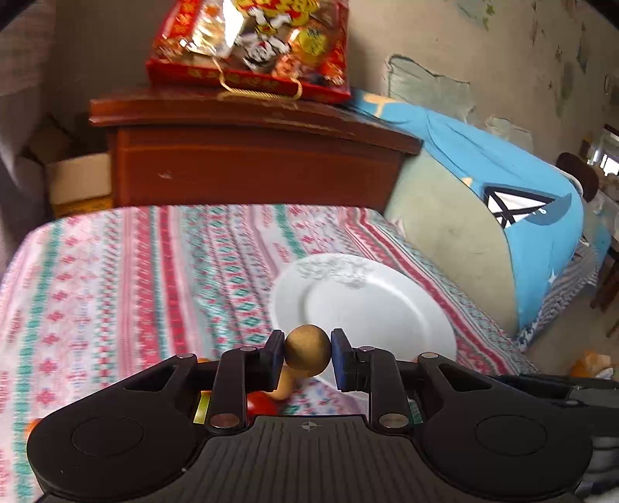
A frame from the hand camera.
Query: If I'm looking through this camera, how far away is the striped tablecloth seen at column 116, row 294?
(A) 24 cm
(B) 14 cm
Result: A
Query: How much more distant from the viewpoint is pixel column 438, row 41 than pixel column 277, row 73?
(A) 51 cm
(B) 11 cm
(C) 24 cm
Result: C
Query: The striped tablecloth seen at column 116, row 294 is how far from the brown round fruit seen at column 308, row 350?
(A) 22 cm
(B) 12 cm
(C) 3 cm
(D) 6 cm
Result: A
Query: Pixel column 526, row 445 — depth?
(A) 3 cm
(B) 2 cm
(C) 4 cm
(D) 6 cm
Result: C
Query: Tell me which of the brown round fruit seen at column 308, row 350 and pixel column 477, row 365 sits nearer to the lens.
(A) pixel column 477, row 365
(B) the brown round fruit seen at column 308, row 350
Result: B
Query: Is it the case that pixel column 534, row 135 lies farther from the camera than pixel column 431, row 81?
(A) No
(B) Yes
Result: B
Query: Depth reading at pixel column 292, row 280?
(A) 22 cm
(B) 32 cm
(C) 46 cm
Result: B
